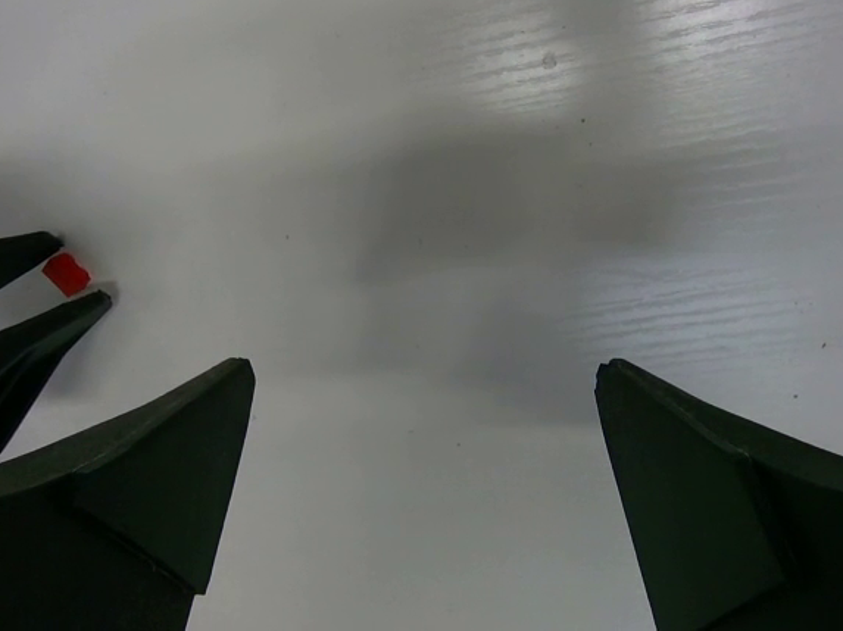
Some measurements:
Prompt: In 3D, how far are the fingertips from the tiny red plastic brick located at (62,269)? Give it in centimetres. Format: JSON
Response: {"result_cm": 18.4}

